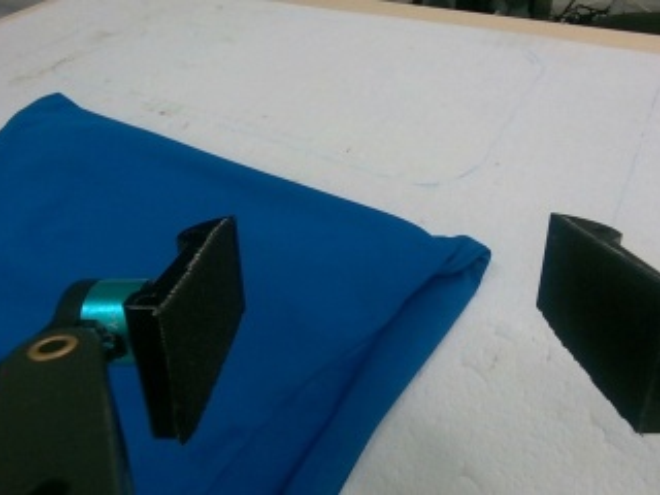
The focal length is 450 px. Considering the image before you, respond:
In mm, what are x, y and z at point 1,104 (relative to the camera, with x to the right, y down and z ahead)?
(-277, -121, 385)

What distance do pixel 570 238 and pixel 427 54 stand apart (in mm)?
292

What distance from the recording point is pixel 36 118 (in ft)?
1.09

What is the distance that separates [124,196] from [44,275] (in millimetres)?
60

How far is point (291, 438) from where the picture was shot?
0.506 ft

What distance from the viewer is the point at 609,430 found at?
5.68 inches

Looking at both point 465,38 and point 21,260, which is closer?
point 21,260

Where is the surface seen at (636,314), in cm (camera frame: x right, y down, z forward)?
(5.3, 1.2, 7.5)

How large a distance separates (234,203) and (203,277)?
0.16 metres

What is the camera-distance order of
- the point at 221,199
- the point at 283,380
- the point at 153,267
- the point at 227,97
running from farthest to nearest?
1. the point at 227,97
2. the point at 221,199
3. the point at 153,267
4. the point at 283,380

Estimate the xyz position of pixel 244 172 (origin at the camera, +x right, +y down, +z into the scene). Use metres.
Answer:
(-0.049, -0.044, 0.261)

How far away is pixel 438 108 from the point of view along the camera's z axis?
0.29 metres

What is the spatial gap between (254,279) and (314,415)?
0.232ft

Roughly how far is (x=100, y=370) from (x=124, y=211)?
0.697 ft

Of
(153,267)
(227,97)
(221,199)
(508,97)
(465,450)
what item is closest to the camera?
(465,450)

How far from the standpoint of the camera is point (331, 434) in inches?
6.02

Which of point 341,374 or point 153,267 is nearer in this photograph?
point 341,374

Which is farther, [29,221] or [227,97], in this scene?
[227,97]

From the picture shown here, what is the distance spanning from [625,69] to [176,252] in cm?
31.1

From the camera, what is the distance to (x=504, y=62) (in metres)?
0.32

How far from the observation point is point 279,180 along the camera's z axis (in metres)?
0.25

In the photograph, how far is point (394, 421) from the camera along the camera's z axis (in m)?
0.16

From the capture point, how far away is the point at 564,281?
0.10 metres
